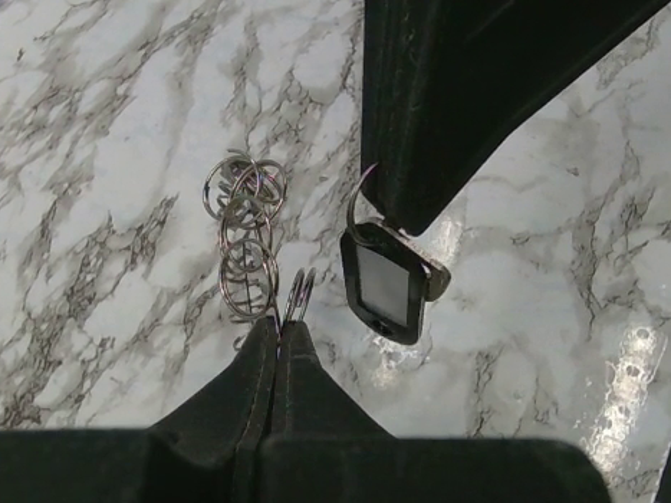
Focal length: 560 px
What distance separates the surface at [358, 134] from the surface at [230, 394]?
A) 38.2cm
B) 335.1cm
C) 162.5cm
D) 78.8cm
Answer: A
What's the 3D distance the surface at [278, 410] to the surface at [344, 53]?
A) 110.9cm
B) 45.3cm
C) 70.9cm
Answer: B
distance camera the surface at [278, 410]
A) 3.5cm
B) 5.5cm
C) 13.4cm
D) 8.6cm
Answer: D
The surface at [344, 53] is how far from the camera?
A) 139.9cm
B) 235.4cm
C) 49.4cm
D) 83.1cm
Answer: C
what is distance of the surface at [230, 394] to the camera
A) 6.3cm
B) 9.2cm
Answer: B
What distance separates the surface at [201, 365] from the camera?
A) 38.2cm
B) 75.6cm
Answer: A
